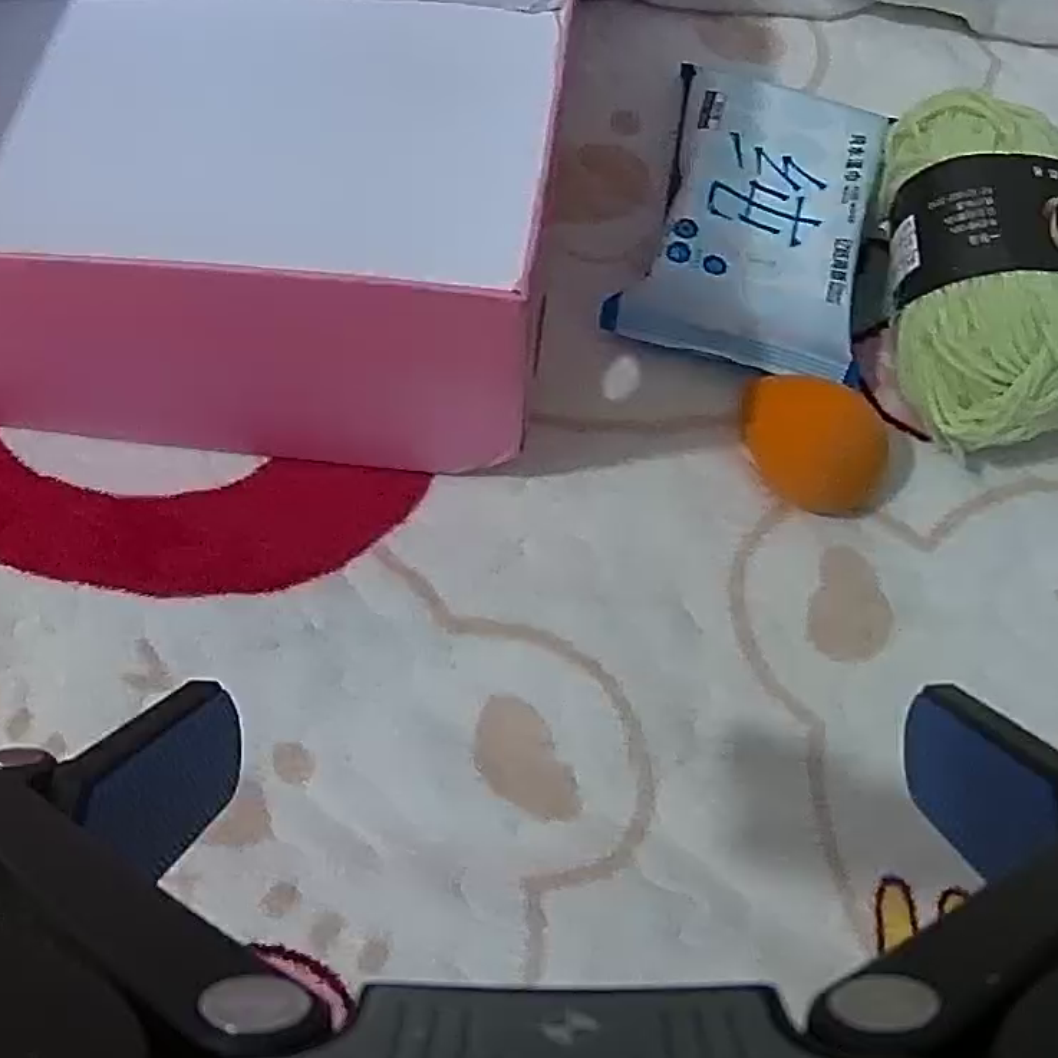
- Hit the blue tissue pack seen at 752,220 from its right side, as seen in the image: would it move toward the picture's middle?
- yes
- In the sentence 'the empty pink box seen at 92,335 is ___ than the orange ball seen at 817,445', which word makes the sentence true, bigger or smaller?
- bigger
- To help someone find the green yarn ball seen at 1004,292, should I tell them to look right of the blue tissue pack seen at 752,220 in the image?
- yes
- If the robot was trying to centre the empty pink box seen at 92,335, did its aim overshoot to the right?
- yes
- Which one is the better candidate to cover up the other by being placed over it, the empty pink box seen at 92,335 or the orange ball seen at 817,445?
- the empty pink box
- To centre the green yarn ball seen at 1004,292, which direction would be productive to pan, right or left?
- right
